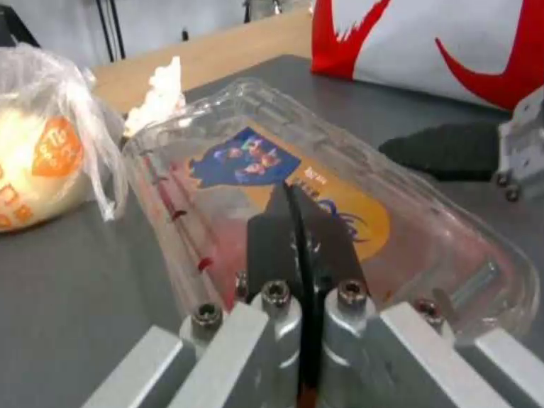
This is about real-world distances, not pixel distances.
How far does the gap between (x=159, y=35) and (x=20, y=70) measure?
9.359ft

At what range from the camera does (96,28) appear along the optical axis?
2425 mm

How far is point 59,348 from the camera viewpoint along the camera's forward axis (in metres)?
0.148

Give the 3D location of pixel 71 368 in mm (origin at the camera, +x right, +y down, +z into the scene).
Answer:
(-84, 52, 140)

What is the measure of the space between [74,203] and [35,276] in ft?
0.182

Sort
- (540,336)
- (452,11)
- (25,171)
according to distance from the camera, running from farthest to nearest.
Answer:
(452,11)
(25,171)
(540,336)

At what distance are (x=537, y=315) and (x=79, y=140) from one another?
258 millimetres

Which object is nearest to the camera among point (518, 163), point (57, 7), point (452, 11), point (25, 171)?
point (518, 163)

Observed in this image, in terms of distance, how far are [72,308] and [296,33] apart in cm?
50.9

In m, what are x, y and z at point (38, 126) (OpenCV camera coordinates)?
(-0.143, -0.036, 0.205)

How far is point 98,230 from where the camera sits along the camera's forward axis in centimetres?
21.0

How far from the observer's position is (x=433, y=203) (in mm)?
203

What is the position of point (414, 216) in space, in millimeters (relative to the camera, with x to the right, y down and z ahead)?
(81, 5, 198)

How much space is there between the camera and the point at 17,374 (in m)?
0.140

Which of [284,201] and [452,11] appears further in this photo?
[452,11]

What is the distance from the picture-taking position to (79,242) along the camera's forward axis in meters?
0.202

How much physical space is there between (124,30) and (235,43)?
241.3 cm

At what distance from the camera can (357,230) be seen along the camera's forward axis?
0.648 feet

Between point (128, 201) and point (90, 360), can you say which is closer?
point (90, 360)

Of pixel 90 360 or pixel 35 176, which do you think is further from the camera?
pixel 35 176

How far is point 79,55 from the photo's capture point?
2398 mm

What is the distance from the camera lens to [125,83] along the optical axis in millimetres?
452
